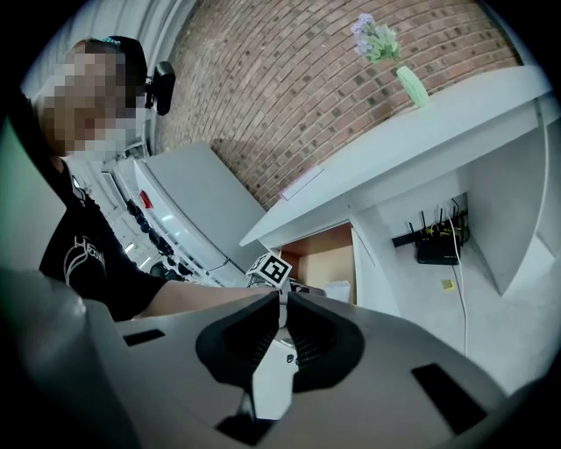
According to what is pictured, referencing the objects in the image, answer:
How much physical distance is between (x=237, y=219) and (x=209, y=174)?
1.324 feet

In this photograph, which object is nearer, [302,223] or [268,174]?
[302,223]

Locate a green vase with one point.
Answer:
(410, 86)

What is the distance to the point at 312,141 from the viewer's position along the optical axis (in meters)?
0.701

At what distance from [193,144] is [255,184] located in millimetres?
617

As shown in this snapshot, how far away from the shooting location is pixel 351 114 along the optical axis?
523 mm

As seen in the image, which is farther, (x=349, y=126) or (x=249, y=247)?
(x=249, y=247)

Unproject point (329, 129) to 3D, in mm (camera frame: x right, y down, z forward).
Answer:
(266, -533, 620)

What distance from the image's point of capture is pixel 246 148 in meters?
0.906

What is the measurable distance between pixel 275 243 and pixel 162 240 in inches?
54.30

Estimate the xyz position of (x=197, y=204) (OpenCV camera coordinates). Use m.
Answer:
(-0.529, -0.129, 0.754)

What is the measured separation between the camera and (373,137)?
0.347 metres

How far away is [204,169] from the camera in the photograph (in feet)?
2.809

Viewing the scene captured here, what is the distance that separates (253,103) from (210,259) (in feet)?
3.475

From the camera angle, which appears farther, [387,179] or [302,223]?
[302,223]

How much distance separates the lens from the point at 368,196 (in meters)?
0.223

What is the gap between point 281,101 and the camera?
61.1 cm

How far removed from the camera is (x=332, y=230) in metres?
0.328
